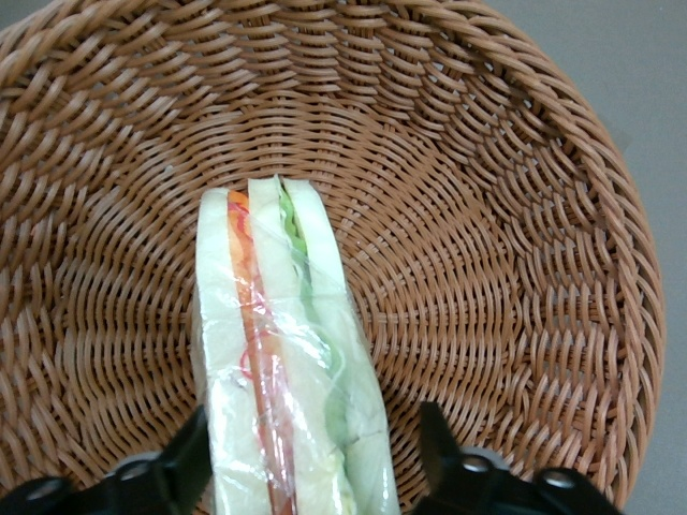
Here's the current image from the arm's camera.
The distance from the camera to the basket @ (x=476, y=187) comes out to one hundred ninety-eight millimetres.
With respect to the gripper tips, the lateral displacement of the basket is seventy-four millimetres to the right.
